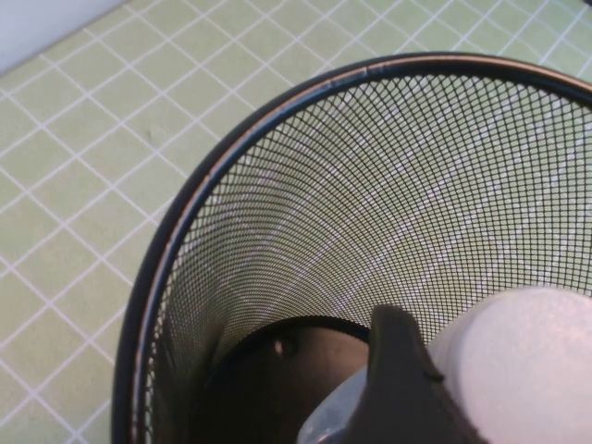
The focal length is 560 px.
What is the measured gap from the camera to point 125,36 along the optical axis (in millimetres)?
507

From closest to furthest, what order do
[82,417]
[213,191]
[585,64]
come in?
1. [213,191]
2. [82,417]
3. [585,64]

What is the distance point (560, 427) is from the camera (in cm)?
8.3

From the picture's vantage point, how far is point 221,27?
534mm

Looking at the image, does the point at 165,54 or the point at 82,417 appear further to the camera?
the point at 165,54

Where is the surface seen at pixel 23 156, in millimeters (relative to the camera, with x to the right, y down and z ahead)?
(-212, -58, 446)

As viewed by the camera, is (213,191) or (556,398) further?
(213,191)

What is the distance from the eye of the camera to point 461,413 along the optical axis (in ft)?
0.273

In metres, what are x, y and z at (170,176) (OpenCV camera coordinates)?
(-0.099, -0.044, 0.458)

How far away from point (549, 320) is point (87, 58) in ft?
1.582

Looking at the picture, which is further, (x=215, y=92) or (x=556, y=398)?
(x=215, y=92)

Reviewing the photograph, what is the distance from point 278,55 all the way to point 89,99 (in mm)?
178

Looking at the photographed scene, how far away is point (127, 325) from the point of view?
0.478 ft

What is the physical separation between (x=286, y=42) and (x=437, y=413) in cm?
51.1

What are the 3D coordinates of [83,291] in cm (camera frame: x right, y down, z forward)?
(-15.1, 4.5, 40.9)

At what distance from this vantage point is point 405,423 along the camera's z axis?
68 millimetres

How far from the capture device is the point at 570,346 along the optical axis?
9.0cm

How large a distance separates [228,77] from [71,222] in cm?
19.1

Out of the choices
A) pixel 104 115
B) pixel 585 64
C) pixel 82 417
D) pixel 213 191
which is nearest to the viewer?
pixel 213 191

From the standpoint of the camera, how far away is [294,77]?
1.725 ft

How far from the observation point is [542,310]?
93 millimetres

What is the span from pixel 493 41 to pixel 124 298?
0.462 m

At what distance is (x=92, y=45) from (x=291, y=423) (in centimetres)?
36.1
